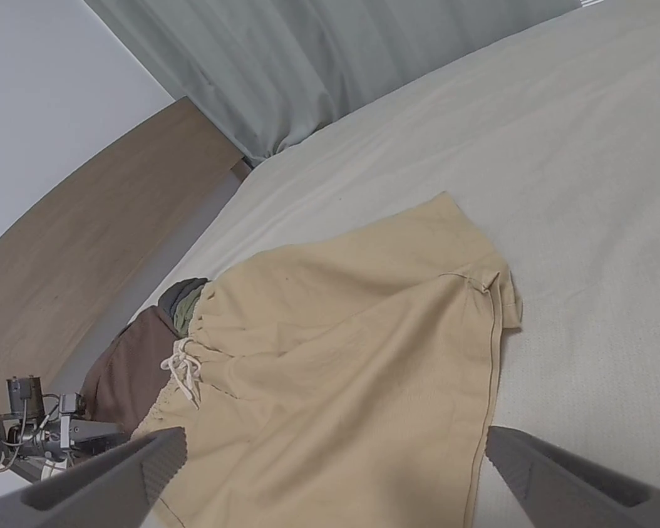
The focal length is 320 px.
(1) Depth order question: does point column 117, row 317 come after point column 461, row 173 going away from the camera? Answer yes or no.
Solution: yes
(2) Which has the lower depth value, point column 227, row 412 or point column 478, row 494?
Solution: point column 478, row 494
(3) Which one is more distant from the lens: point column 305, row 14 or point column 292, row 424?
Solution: point column 305, row 14
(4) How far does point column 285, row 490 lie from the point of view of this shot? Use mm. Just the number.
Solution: 218
